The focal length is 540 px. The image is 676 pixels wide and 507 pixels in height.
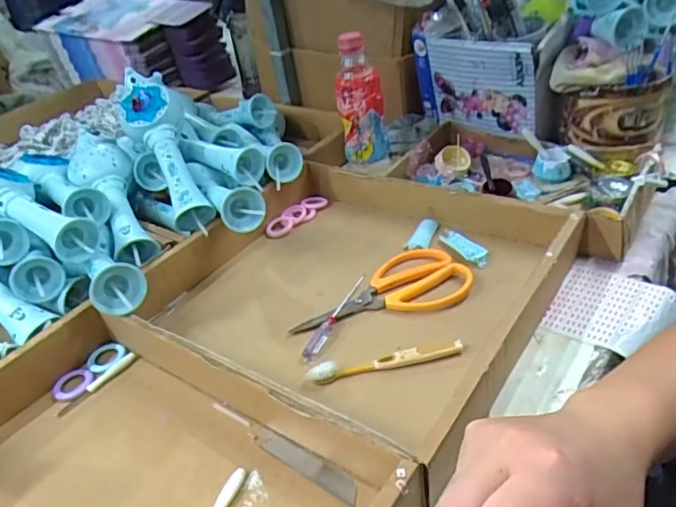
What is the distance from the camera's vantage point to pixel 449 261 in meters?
0.59

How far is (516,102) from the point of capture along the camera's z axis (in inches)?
29.04

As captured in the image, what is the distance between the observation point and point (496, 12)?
0.68 m

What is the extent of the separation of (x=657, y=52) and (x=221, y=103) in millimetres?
692

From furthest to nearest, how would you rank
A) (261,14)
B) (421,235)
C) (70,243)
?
(261,14) > (421,235) > (70,243)

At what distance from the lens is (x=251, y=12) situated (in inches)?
35.67

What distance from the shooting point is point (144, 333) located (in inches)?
19.74

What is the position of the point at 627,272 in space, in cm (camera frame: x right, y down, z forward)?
(29.4, 2.0, 55.4)

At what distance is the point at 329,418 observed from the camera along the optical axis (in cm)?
38.7

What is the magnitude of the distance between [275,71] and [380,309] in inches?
21.62

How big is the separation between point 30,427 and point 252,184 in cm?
35.4

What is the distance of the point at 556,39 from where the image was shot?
2.314 ft

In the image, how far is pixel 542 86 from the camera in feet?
2.34

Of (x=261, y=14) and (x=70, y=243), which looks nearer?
(x=70, y=243)

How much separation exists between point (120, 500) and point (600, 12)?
74.3 centimetres

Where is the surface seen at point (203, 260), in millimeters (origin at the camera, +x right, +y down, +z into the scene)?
(-159, 8, 645)

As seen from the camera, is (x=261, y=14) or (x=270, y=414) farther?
(x=261, y=14)

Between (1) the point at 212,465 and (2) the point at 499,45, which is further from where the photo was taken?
(2) the point at 499,45

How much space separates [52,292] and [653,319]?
59.4 centimetres

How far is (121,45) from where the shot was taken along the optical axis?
1.08m

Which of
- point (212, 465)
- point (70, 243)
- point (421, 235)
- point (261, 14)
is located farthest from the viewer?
point (261, 14)

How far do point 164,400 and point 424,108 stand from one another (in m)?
0.57

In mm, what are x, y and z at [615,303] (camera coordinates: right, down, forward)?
(265, 47, 520)
